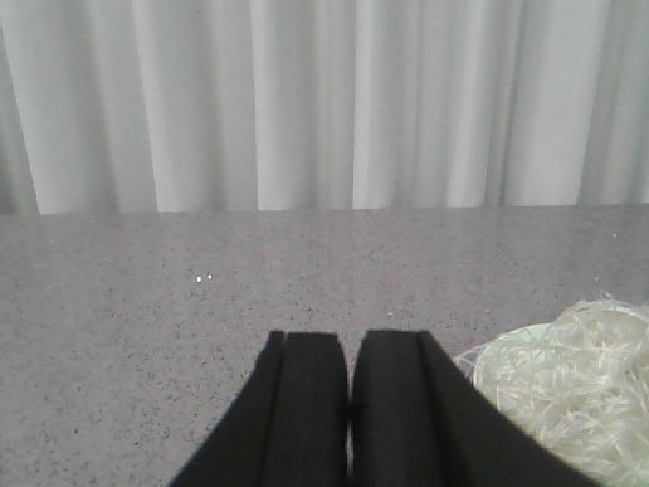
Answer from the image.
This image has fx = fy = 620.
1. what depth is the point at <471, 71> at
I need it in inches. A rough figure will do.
Its depth is about 29 inches.
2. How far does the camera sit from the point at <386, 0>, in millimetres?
718 millimetres.
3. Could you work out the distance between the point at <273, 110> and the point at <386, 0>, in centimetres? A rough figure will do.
Straight line: 19 centimetres.
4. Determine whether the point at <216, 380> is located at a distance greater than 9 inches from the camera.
Yes
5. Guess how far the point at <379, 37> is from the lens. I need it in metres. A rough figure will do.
0.73 metres, roughly.
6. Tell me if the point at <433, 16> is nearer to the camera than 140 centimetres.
Yes
